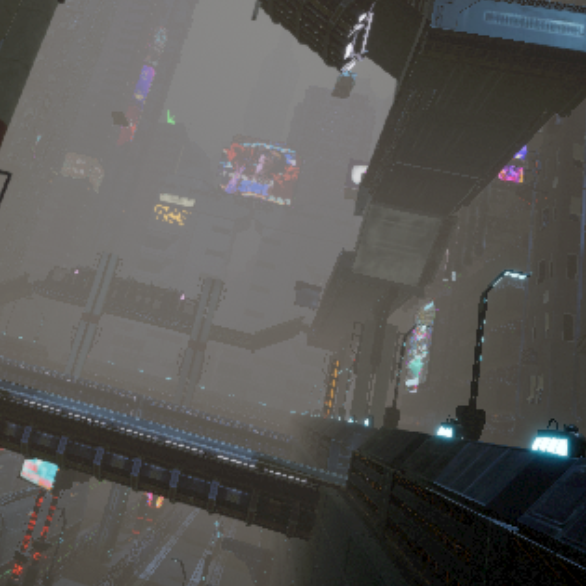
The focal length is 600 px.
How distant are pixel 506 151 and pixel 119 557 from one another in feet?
143

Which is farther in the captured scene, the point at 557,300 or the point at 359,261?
the point at 359,261

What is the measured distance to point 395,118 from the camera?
26.1 meters

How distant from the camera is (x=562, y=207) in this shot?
31.6 m

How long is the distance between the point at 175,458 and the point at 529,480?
1514 cm

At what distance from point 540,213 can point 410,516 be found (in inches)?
1064

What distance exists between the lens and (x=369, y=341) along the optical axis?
1709 inches

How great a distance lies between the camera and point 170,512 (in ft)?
222

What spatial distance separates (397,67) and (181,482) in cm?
1639

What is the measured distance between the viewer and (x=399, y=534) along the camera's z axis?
1181 centimetres

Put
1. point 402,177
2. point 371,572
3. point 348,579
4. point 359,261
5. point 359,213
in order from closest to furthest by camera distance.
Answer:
point 371,572
point 348,579
point 402,177
point 359,213
point 359,261

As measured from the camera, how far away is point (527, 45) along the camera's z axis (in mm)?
17819

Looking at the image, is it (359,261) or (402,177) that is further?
(359,261)

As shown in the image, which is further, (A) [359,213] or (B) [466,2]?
(A) [359,213]

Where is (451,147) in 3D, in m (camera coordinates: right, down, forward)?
(6.86, -6.57, 26.39)

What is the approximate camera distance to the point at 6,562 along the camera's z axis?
35765 mm

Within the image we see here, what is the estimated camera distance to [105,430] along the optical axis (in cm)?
2079

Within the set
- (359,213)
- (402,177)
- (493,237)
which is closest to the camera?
(402,177)

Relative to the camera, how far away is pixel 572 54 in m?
17.8

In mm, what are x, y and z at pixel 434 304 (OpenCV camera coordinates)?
(12875, 373, 58815)

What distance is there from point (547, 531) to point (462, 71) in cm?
1792

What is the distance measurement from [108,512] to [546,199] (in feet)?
127

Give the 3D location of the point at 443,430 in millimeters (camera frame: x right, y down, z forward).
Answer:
(3505, 3086, 15773)
